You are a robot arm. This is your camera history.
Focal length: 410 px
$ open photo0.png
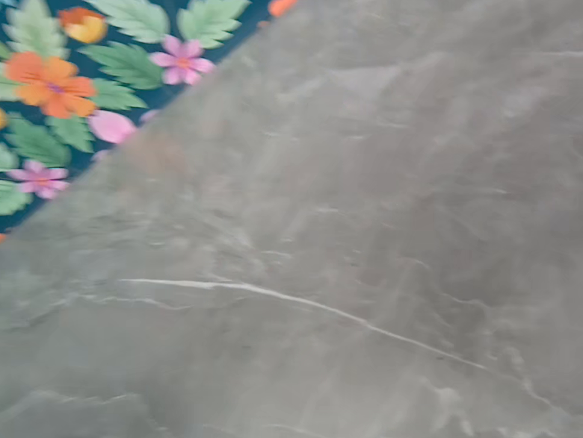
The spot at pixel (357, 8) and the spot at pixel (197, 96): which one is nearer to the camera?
spot at pixel (357, 8)
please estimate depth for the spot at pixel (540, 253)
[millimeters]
208
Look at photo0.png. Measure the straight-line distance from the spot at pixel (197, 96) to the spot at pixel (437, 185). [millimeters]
307
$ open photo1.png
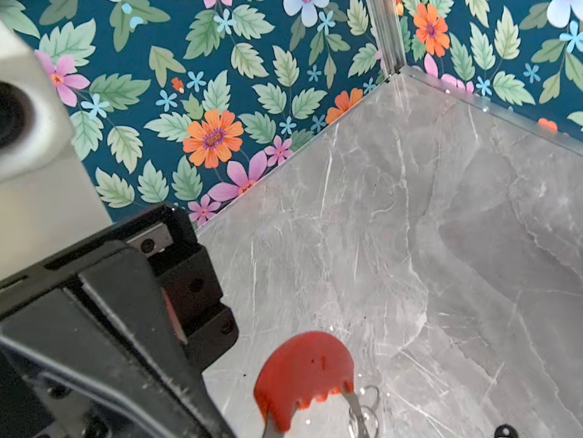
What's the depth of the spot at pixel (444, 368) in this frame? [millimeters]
413
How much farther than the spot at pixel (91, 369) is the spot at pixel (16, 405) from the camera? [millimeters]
25
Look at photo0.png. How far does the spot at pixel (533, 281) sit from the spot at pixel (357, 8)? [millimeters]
286
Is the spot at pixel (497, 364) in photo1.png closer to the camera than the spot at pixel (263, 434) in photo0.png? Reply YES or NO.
NO
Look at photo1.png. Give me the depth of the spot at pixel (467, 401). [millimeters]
385
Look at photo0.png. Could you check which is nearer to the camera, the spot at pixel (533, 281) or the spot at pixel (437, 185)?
spot at pixel (533, 281)
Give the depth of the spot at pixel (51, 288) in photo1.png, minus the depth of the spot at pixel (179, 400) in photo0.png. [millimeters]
-178
